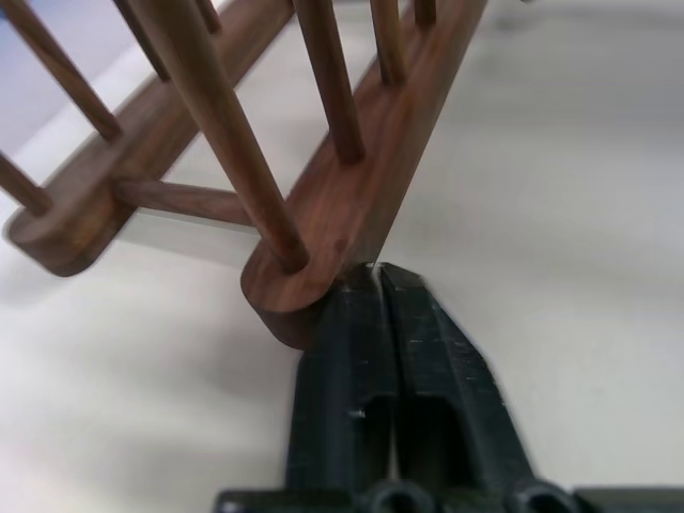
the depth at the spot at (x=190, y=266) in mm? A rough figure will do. 140mm
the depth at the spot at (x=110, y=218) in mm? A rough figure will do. 155mm
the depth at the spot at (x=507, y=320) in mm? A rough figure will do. 100mm
